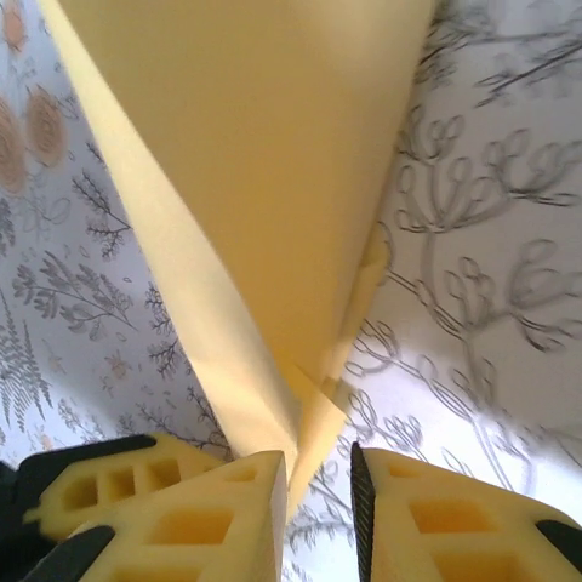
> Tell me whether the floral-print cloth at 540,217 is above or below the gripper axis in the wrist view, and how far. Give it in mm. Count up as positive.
48
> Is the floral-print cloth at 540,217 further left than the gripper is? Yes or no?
No.
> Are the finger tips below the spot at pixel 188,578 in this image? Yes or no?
No.
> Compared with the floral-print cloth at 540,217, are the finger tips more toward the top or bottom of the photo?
Bottom.
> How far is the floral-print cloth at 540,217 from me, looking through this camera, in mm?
85
